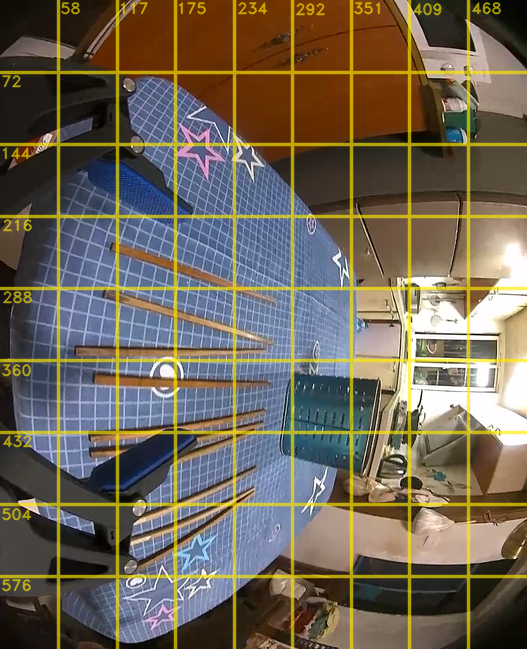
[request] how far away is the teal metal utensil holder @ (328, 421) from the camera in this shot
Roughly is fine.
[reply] 0.35 m
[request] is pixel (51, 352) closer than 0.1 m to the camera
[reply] No
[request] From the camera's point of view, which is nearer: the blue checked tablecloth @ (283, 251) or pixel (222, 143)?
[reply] Pixel (222, 143)
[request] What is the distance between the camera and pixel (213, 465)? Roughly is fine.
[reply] 0.26 m
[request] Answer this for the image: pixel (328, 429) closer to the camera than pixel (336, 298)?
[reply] Yes
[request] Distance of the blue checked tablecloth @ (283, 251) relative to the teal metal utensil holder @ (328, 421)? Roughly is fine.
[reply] 0.28 m
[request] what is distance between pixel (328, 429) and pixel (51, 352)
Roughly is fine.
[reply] 0.36 m
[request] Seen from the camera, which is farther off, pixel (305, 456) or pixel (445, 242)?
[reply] Pixel (445, 242)
